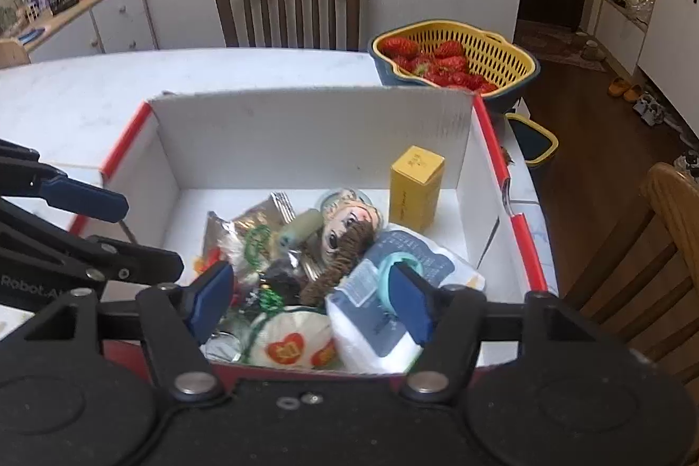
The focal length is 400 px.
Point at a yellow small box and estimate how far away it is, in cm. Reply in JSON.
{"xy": [417, 173], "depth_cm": 28.1}
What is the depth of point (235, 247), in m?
0.28
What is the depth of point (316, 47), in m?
1.24
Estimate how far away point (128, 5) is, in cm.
115.7
